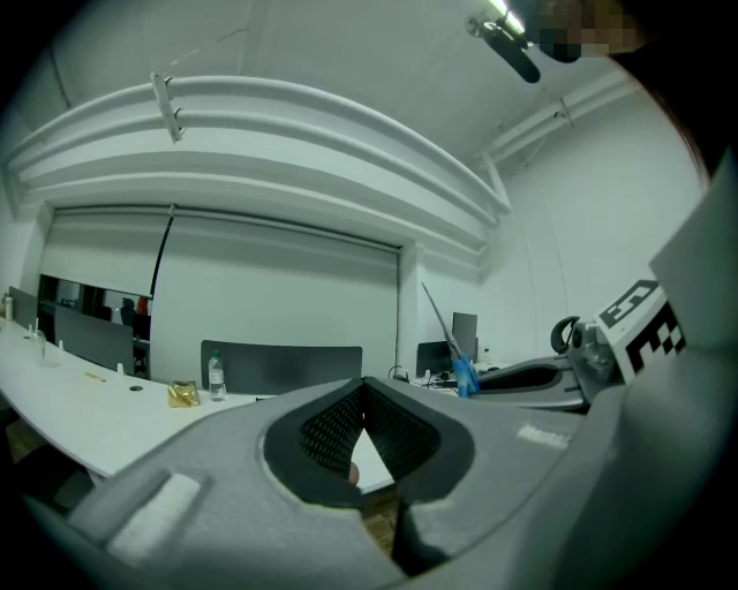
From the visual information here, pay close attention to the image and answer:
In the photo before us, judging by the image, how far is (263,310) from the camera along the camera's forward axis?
993 millimetres

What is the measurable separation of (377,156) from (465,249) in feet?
4.532

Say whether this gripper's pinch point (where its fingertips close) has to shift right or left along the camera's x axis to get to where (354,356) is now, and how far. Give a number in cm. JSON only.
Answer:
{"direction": "left", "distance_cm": 7.4}

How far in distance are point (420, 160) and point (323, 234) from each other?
123.8 centimetres

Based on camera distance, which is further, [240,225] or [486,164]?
[486,164]

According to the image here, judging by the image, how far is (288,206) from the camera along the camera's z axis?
971 millimetres

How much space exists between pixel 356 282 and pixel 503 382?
119.2 centimetres

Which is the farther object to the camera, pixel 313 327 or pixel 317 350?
pixel 313 327

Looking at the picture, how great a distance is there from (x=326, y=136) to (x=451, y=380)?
5.437 ft

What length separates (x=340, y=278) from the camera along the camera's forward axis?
1.250 m

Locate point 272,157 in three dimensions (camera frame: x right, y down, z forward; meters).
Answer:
(-0.571, -0.828, 0.824)

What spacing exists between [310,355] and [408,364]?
2.483 feet

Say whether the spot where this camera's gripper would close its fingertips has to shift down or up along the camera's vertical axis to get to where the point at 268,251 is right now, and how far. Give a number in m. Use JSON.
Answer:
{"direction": "up", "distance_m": 0.326}

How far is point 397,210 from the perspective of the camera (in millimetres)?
1321

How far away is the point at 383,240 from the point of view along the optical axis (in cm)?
139.4

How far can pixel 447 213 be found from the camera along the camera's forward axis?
1456 millimetres

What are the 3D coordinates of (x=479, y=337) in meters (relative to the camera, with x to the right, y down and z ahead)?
(1.253, 0.496, 1.709)

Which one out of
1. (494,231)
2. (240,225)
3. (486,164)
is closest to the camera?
(240,225)

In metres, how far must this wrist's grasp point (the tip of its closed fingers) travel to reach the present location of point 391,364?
1.341

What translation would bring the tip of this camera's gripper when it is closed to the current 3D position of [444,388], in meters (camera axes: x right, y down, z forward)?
(0.463, 0.529, 0.810)

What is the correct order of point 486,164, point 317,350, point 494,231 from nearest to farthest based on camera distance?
point 317,350 → point 486,164 → point 494,231

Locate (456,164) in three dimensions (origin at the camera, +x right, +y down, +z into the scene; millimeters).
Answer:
(535, -770, 832)

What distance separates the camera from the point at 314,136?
0.693 metres

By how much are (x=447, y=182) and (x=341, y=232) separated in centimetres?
131.1

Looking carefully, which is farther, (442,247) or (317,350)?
(442,247)

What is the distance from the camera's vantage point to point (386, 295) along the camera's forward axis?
4.596 ft

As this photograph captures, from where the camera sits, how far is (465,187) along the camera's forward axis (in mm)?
1717
